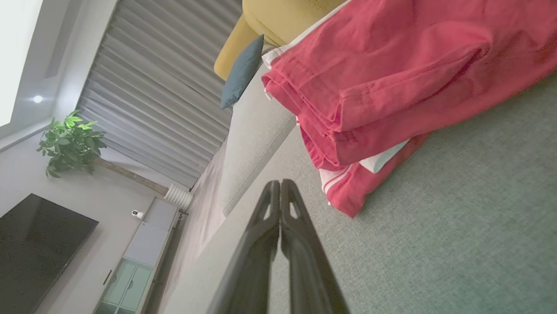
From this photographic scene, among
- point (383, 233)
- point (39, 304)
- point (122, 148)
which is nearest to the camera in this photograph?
point (383, 233)

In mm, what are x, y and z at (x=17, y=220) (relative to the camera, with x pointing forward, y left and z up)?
(2165, 2449, -588)

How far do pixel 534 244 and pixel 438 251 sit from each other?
0.043 meters

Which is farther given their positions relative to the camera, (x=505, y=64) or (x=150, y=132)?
(x=150, y=132)

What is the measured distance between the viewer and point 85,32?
3231mm

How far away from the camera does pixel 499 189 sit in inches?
5.09

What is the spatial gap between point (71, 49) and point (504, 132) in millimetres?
4552

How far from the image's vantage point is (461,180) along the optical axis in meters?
0.147

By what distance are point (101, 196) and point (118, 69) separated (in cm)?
179.8

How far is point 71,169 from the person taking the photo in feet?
10.098

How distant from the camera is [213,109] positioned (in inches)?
151.71

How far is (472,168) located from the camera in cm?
14.6

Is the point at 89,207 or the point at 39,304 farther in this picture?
the point at 89,207

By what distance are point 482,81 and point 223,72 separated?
9.627ft

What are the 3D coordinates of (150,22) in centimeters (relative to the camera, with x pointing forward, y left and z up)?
(330.9, 170.0, 178.8)

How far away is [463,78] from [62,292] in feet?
9.801

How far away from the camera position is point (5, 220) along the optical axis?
2097 millimetres

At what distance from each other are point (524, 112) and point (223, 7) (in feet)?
12.555

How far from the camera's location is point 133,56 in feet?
11.294

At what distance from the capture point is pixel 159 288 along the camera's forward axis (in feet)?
8.186

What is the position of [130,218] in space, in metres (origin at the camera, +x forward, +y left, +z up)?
(3.039, 1.871, -0.771)

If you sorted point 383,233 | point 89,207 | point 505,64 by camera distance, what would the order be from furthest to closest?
1. point 89,207
2. point 383,233
3. point 505,64

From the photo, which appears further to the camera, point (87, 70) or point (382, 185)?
point (87, 70)
